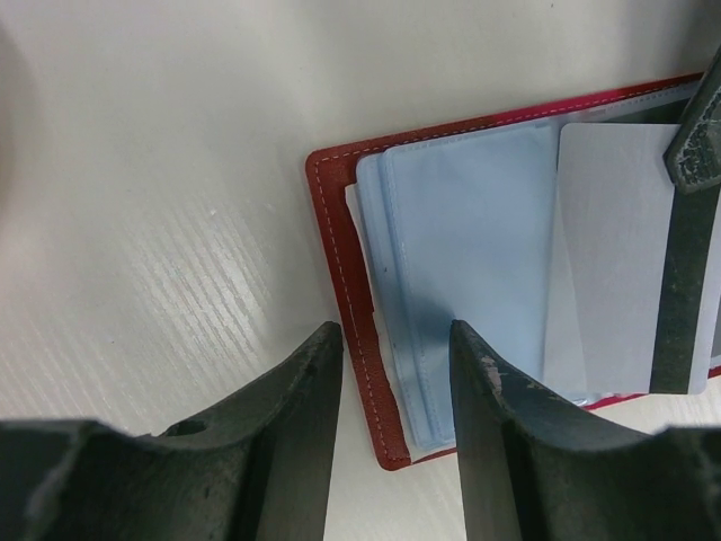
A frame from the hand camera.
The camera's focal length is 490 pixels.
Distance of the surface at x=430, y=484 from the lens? 16.3 cm
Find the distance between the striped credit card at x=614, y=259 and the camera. 14.6 cm
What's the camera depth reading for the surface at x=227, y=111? 14.2 cm
